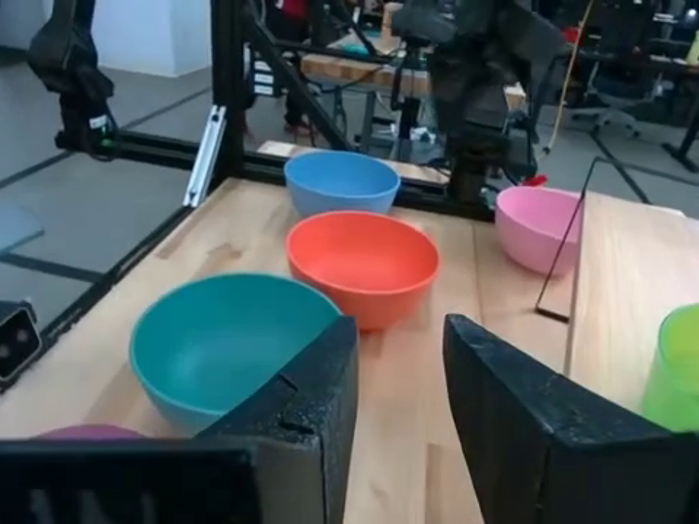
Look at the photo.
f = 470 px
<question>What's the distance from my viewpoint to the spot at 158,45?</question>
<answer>422.3 centimetres.</answer>
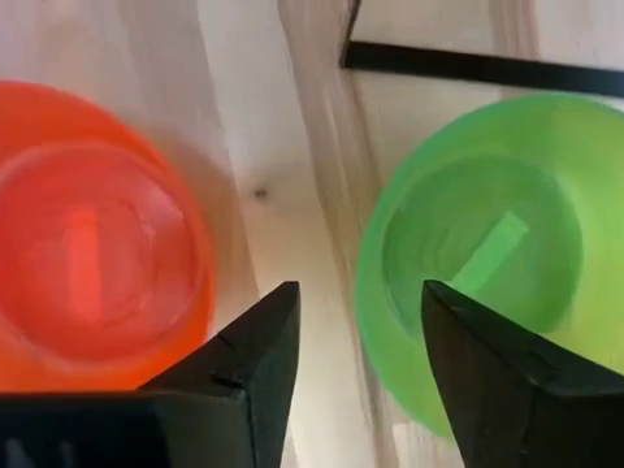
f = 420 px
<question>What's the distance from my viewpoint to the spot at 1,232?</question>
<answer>17.3 centimetres.</answer>
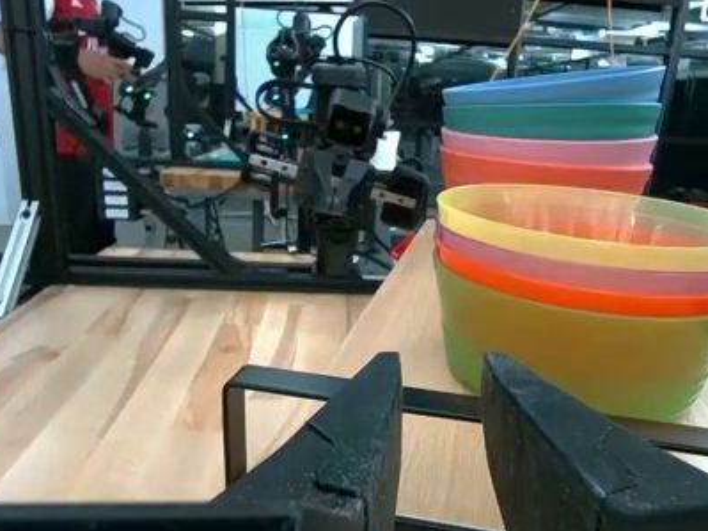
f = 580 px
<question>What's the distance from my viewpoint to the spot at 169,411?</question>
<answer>47.3 centimetres.</answer>
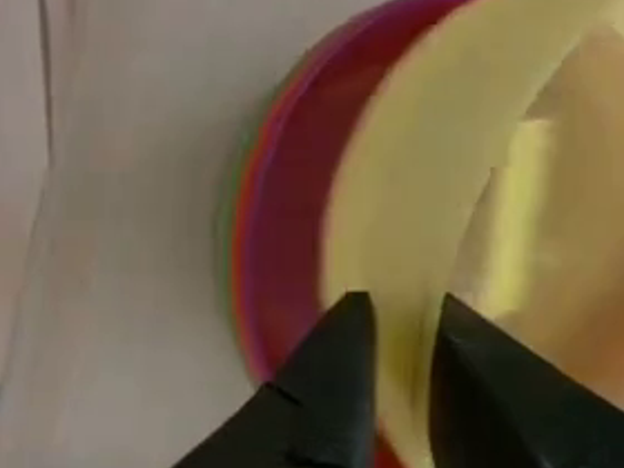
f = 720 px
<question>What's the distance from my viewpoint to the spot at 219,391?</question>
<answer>19.9 centimetres.</answer>
